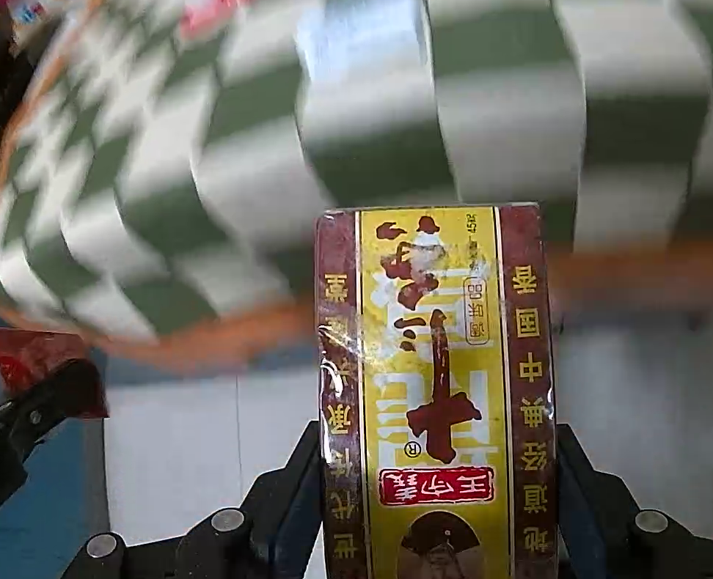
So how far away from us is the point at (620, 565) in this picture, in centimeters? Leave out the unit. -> 6.0
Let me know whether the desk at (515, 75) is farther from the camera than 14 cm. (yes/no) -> Yes
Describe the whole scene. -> A black gripper holds up a packaged box with Chinese writing on it, above a pale floor. Behind it is a surface with a checked covering and an orange-brown edge, with a few blurry items on top. At the left, part of another black mechanical piece is next to a reddish object.
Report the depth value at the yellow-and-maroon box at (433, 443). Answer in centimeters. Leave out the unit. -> 10.1
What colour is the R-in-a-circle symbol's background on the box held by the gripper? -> Yellow
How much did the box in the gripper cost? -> The photo can't tell us that.
